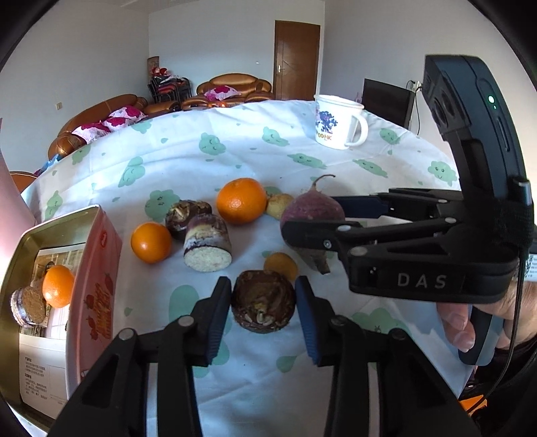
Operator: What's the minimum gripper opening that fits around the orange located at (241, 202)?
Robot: 47 mm
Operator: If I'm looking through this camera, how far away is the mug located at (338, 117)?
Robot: 310 mm
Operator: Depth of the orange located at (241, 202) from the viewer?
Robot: 178 mm
